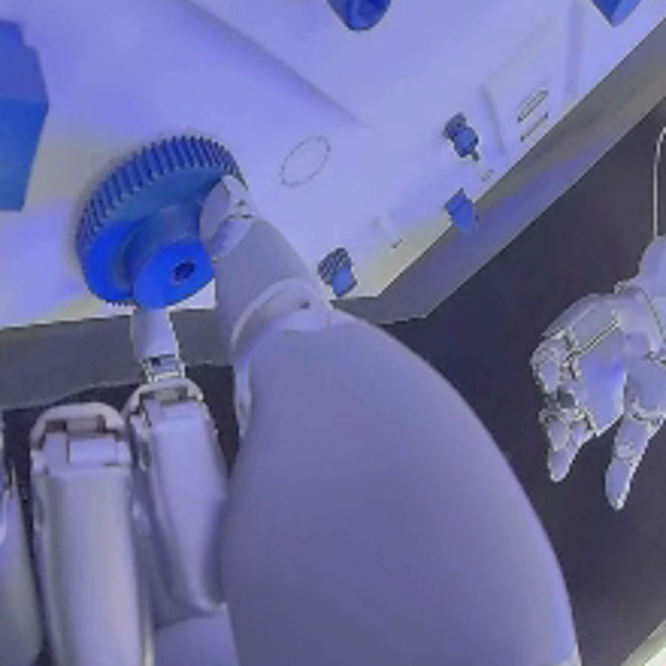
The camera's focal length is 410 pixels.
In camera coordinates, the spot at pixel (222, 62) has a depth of 100 mm.
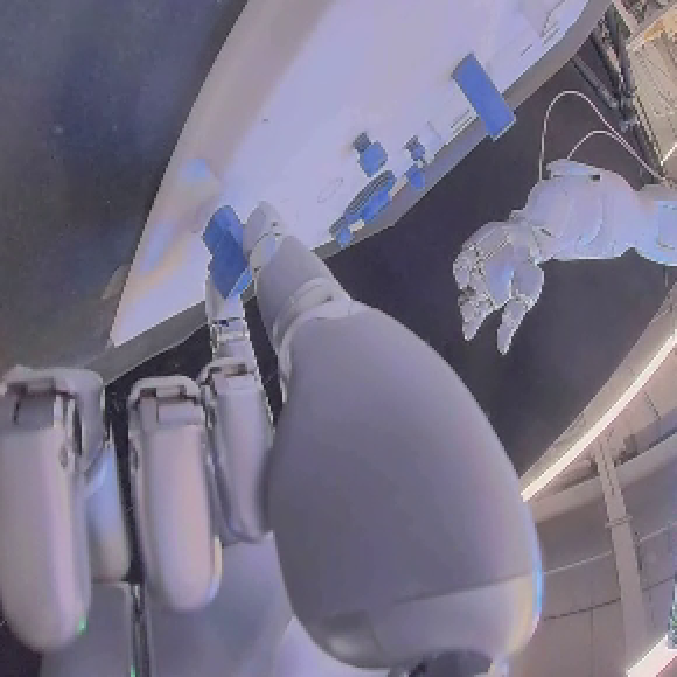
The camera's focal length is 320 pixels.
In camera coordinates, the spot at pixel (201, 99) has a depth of 78 mm.
